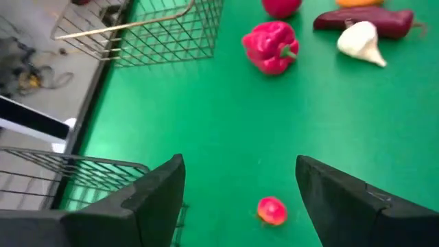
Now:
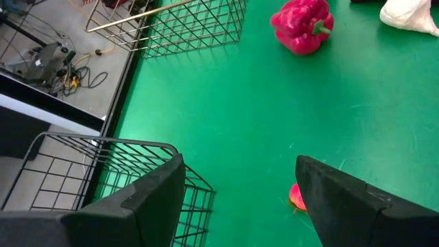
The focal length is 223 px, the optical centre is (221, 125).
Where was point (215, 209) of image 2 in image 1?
[187, 223]
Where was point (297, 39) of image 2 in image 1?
[266, 61]
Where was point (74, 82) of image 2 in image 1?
[33, 82]
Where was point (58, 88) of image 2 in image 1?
[13, 87]
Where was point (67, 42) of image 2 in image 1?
[25, 37]
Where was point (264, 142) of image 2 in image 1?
[235, 157]
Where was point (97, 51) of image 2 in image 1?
[61, 49]
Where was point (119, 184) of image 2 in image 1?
[86, 199]
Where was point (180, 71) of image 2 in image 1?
[153, 82]
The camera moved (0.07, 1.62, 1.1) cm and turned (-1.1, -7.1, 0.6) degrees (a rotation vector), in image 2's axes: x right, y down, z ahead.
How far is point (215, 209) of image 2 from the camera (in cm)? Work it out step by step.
Same point in image 1: (187, 223)
Lens distortion: small
With the camera's turn undone = (187, 223) rotated by (1.1, 7.1, -0.6) degrees = (216, 217)
Parallax in y = 217 - 209 = 8 px, too small to triangulate
Depth by eye ≈ 29.8 cm
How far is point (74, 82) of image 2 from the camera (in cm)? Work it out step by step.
Same point in image 1: (33, 82)
Lens distortion: small
With the camera's turn undone = (33, 82) rotated by (1.1, 7.1, -0.6) degrees = (75, 83)
Parallax in x = 75 - 74 = 1 px, too small to triangulate
Depth by eye ≈ 241.4 cm
